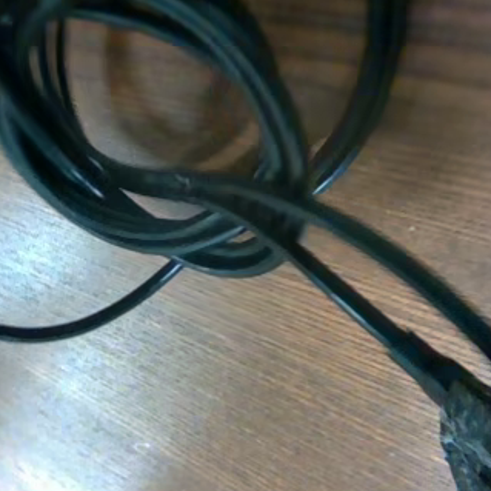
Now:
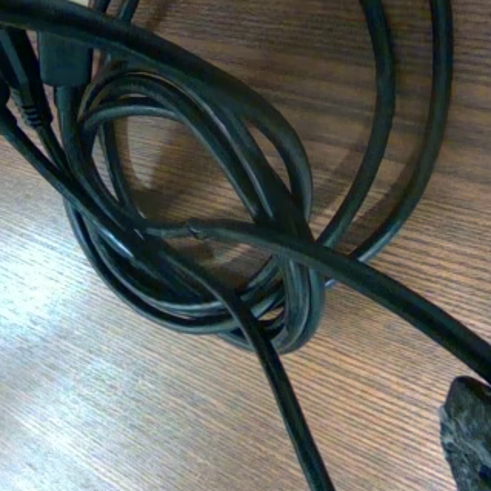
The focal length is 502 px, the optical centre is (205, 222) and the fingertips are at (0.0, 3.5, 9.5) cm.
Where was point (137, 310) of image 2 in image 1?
[138, 251]
